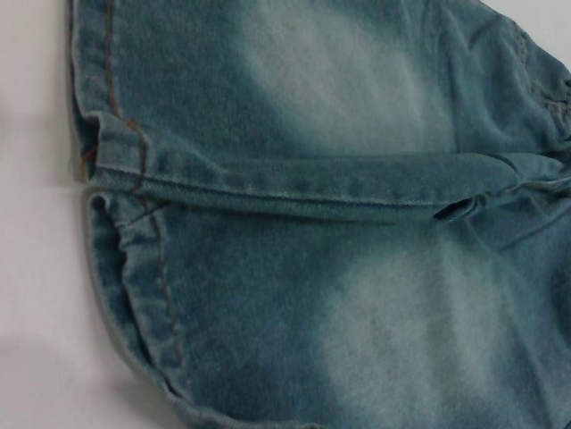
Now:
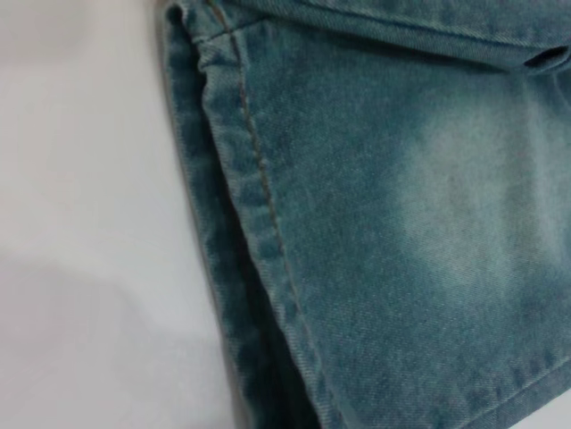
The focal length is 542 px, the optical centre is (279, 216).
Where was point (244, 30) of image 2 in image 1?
[164, 208]
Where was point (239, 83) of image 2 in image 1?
[158, 256]
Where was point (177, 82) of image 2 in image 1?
[101, 261]
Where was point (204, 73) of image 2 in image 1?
[125, 252]
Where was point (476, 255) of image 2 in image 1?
[403, 394]
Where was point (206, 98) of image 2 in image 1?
[125, 274]
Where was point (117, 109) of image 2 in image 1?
[40, 292]
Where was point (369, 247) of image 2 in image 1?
[293, 399]
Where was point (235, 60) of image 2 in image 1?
[154, 236]
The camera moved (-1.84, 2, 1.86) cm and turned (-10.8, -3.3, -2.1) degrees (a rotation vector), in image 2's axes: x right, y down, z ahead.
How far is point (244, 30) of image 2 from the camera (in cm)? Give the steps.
In image 1: (164, 208)
Lens distortion: small
With the camera's turn undone = (164, 208) rotated by (10.8, 3.3, 2.1) degrees = (197, 101)
Parallax in y = 101 − 30 = 71 px
Pixels from centre = 101 − 216 = -115 px
Depth = (focal length × move down − pixels from centre × move ahead) / parallax = (542 × 2 − (-115) × 1.86) / 71 = (1084 − (-213.9)) / 71 = 1297.9 / 71 = 18.3 cm
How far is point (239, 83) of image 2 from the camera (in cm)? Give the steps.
In image 1: (158, 256)
Lens distortion: small
With the camera's turn undone = (158, 256) rotated by (10.8, 3.3, 2.1) degrees = (190, 150)
Parallax in y = 150 − 83 = 67 px
Pixels from centre = 150 − 216 = -66 px
Depth = (focal length × move down − pixels from centre × move ahead) / parallax = (542 × 2 − (-66) × 1.86) / 67 = (1084 − (-122.76)) / 67 = 1206.76 / 67 = 18.0 cm
